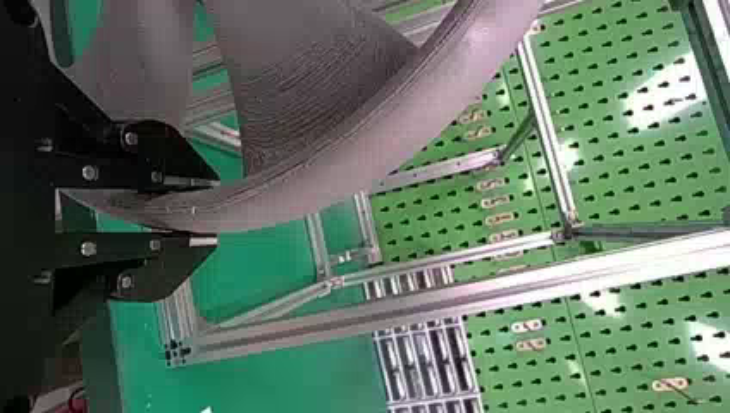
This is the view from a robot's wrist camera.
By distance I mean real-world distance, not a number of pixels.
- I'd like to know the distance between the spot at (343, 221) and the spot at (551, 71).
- ~0.717 metres
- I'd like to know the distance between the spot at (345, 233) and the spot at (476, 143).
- ~0.465 metres
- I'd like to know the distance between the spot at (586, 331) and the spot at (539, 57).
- ~0.762 metres
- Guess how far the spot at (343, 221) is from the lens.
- ~0.935 metres
